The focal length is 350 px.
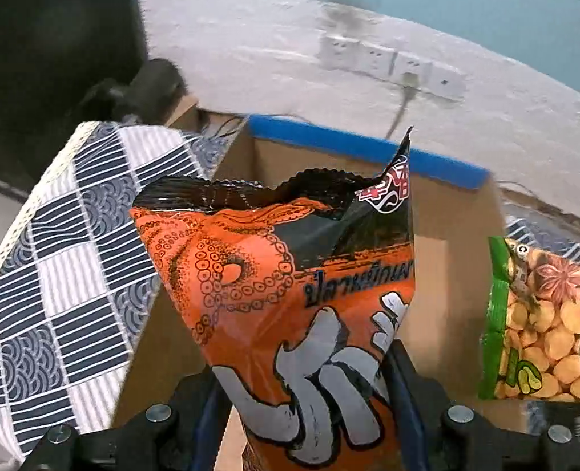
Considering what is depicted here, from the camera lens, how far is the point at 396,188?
0.366 feet

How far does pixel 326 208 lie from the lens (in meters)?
0.106

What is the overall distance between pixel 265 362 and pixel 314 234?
3.8 centimetres

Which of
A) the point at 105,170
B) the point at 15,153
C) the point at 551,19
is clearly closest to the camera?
the point at 105,170

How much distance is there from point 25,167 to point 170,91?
441 millimetres

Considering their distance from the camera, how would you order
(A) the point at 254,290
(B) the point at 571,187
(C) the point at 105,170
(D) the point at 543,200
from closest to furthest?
1. (A) the point at 254,290
2. (C) the point at 105,170
3. (B) the point at 571,187
4. (D) the point at 543,200

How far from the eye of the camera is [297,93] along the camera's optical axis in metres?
0.877

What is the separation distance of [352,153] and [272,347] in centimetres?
24.5

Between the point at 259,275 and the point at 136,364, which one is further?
the point at 136,364

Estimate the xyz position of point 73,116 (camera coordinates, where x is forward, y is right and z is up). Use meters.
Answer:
(0.714, -0.537, 0.303)

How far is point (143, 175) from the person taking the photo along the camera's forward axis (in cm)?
39.4

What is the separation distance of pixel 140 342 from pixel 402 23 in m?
0.775

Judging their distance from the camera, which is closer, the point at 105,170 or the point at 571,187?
the point at 105,170

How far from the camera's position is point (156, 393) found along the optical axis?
193 millimetres

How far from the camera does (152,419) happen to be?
72mm

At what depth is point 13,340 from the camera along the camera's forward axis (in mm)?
266

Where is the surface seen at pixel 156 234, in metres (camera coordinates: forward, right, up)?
(0.109, -0.044, 0.001)

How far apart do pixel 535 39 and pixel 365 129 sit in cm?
51.7

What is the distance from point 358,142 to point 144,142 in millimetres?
278

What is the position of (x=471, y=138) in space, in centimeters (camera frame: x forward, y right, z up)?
(81.6, 47.5, 26.5)

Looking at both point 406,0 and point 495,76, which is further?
point 495,76

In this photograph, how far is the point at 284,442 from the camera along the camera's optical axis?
0.267 ft

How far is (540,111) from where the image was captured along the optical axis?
668mm
